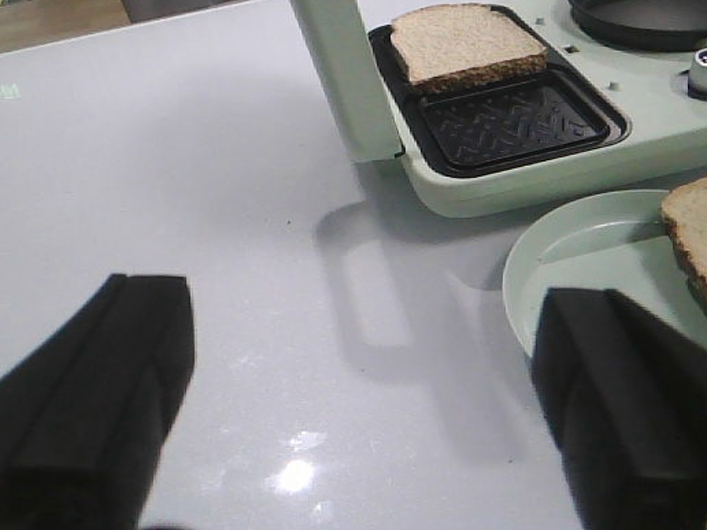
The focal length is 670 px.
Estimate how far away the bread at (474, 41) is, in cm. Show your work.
Actual size ≈ 10.5 cm
Edges: (399, 58), (525, 30)
Apparent size = √((525 − 399)² + (58 − 30)²) = 129 px
Distance from the camera = focal length × actual size / apparent size = 670 × 10.5 / 129 = 54.5 cm
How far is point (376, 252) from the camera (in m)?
0.463
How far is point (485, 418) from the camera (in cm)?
35.2
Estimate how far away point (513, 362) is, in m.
0.376
